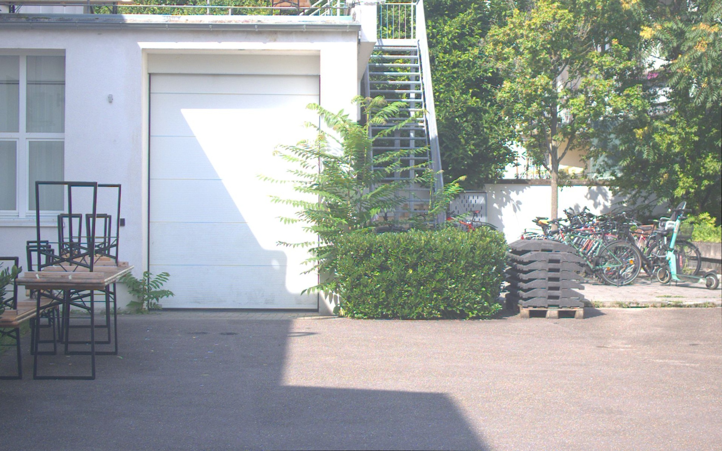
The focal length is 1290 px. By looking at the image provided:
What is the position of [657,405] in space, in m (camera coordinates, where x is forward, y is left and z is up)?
(9.49, -2.20, -1.35)

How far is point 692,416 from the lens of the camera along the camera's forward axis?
9.15 m

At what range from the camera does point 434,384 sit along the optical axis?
1049 cm

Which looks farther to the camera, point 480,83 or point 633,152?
point 480,83

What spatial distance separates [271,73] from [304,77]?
1.58 feet

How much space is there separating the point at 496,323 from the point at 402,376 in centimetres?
515

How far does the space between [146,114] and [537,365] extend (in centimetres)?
791

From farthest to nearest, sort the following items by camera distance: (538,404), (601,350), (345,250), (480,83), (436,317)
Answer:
1. (480,83)
2. (345,250)
3. (436,317)
4. (601,350)
5. (538,404)

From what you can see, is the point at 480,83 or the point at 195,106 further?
the point at 480,83

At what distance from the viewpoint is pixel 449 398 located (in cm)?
969

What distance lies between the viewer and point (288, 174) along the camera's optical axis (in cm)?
1847

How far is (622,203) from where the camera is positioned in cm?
2931

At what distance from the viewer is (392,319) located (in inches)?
627

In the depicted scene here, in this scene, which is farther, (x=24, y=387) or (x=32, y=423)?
(x=24, y=387)

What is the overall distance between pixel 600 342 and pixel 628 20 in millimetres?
11675

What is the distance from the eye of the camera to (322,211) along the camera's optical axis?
1762 centimetres

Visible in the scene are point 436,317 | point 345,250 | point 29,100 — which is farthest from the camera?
point 29,100

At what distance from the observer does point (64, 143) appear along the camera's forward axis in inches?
723

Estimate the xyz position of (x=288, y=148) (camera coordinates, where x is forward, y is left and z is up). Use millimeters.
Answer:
(18355, 1005, 1025)

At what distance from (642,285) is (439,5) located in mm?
10387

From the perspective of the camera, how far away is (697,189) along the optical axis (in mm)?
24990

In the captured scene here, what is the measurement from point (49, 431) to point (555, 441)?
124 inches

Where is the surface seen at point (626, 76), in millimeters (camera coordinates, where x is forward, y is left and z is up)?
(25673, -5330, 2857)
